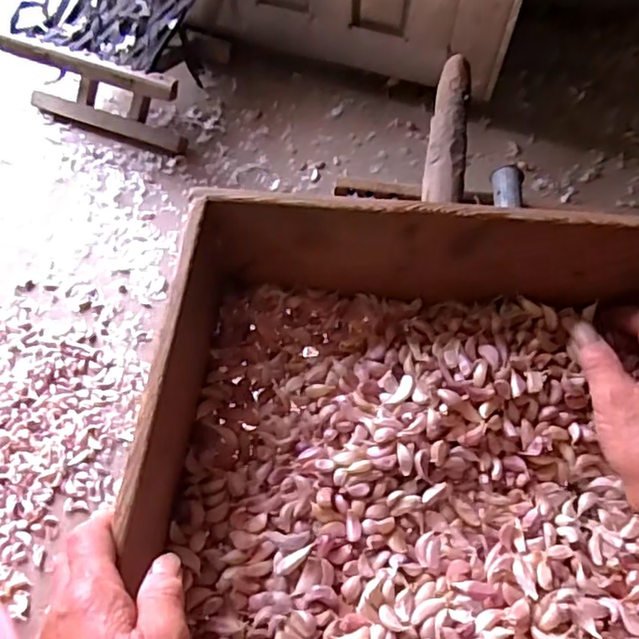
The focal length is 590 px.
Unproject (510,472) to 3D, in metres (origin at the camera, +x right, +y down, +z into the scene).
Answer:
(0.138, 0.111, 0.424)

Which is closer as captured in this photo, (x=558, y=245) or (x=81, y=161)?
(x=558, y=245)

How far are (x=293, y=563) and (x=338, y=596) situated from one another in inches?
1.45

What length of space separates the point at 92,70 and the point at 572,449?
820 millimetres

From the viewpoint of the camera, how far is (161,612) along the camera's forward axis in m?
0.274

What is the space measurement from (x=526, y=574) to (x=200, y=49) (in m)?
0.986

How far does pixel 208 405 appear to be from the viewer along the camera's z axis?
0.445m

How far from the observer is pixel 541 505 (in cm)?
41.1

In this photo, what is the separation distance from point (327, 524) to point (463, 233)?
222 millimetres

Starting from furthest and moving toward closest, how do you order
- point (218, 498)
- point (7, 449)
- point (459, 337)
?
point (7, 449), point (459, 337), point (218, 498)

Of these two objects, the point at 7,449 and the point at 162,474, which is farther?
the point at 7,449

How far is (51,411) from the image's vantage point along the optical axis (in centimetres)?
77.9

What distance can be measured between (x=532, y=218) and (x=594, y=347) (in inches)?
3.81

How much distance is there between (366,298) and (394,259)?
0.163 ft

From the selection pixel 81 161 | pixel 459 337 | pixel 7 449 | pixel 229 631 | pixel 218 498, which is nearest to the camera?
pixel 229 631

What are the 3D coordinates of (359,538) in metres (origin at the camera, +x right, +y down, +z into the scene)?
(0.027, 0.148, 0.389)

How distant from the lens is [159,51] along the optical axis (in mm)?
913

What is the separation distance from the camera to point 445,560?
38.9 centimetres

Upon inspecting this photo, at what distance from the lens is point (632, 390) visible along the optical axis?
377mm

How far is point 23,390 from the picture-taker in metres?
0.790

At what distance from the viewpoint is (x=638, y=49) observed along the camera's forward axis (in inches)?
41.77

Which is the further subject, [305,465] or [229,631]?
[305,465]

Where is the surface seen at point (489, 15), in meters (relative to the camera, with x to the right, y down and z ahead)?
(0.234, -0.417, 0.874)
